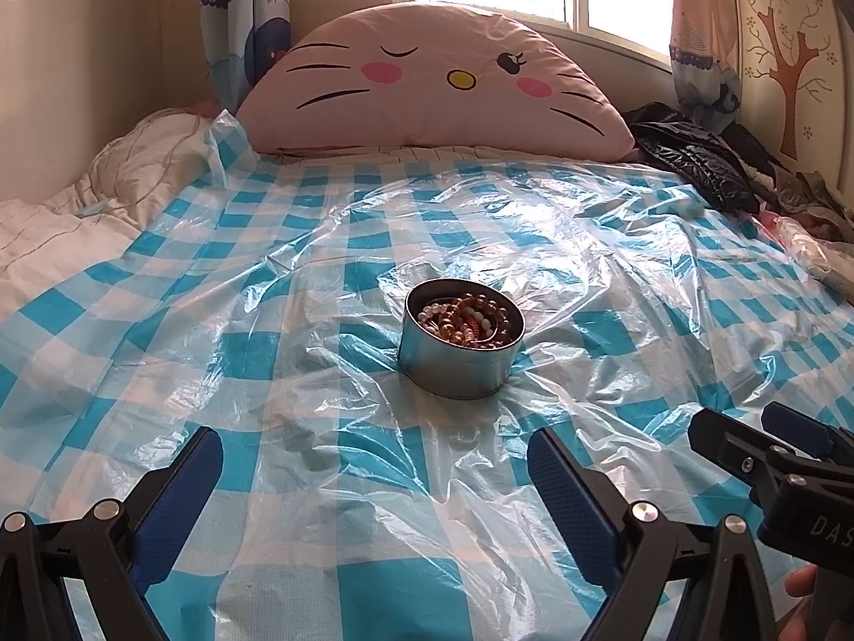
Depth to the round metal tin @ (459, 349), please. About 25.6 cm.
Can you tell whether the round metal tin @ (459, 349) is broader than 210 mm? No.
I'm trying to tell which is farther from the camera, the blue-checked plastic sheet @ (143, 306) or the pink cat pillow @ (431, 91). The pink cat pillow.
